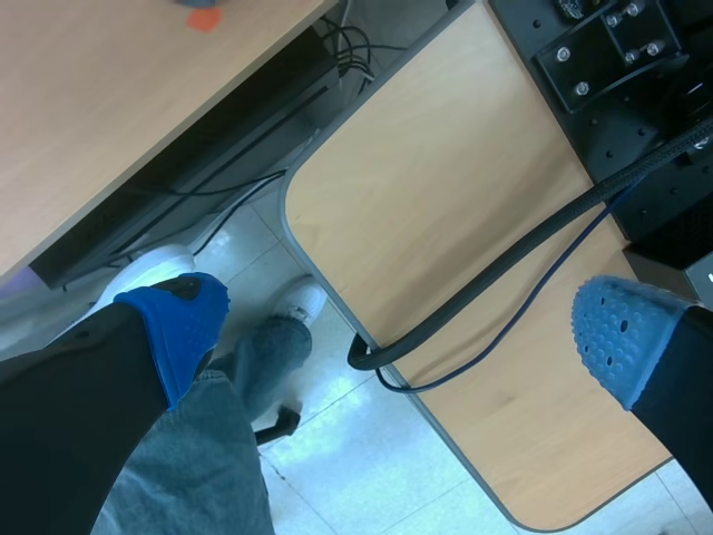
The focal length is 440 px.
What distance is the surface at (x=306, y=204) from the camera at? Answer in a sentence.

In camera coordinates, the surface at (x=306, y=204) has a depth of 37.5cm.

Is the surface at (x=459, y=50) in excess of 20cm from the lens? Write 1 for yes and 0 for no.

1

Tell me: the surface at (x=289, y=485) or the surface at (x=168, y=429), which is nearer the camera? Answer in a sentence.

In the depth comparison of the surface at (x=289, y=485) and the surface at (x=168, y=429), the closer one is the surface at (x=168, y=429).

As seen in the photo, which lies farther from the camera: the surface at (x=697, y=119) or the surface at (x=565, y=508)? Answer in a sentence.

Looking at the surface at (x=697, y=119) and the surface at (x=565, y=508), the one further back is the surface at (x=565, y=508).

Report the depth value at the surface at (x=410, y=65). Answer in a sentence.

Looking through the camera, the surface at (x=410, y=65) is about 34.8cm away.

